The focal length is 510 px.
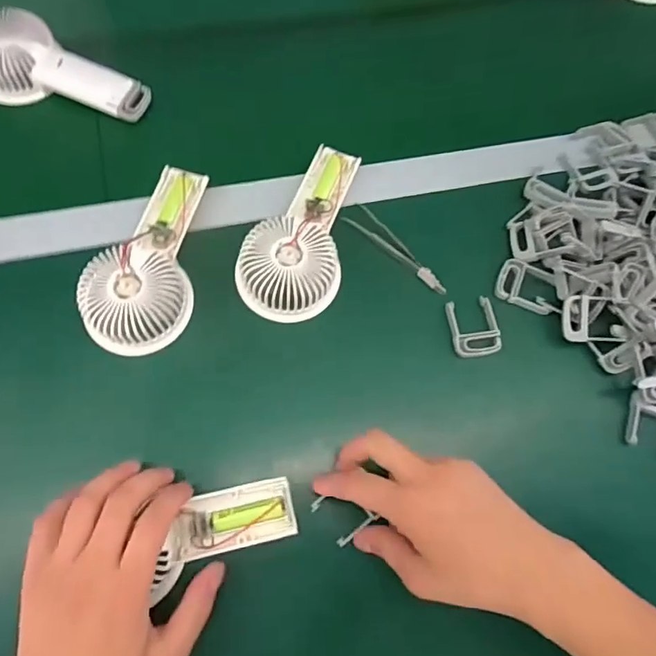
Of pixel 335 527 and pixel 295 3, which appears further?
pixel 295 3

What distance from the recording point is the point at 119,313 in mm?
392

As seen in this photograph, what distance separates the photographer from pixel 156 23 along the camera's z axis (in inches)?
26.64

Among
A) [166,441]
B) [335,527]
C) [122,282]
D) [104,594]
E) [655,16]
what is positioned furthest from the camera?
[655,16]

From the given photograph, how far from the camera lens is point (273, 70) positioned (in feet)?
2.467

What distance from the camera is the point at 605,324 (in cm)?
44.6

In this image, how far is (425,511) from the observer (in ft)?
1.099

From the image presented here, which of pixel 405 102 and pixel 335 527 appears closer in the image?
pixel 335 527

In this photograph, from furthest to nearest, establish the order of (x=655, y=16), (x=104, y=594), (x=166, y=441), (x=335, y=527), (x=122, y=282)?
1. (x=655, y=16)
2. (x=166, y=441)
3. (x=335, y=527)
4. (x=122, y=282)
5. (x=104, y=594)

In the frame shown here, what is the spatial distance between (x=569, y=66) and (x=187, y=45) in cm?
50.2

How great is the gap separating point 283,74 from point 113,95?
350 millimetres

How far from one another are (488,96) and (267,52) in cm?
32.6

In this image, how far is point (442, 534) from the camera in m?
0.330

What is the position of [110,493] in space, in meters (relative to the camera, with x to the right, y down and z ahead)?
(-0.142, 0.107, 0.327)

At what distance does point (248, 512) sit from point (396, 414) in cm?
23.1

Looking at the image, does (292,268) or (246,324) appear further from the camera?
(246,324)

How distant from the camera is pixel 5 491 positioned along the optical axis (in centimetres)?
43.7

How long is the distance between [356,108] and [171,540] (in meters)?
0.639

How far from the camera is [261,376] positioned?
0.566m

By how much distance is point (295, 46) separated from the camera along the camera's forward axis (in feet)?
2.442

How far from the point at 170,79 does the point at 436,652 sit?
2.476ft

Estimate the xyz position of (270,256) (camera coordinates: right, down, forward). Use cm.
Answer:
(-4.7, -5.8, 40.9)

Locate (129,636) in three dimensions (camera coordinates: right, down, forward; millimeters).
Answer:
(-118, 182, 300)
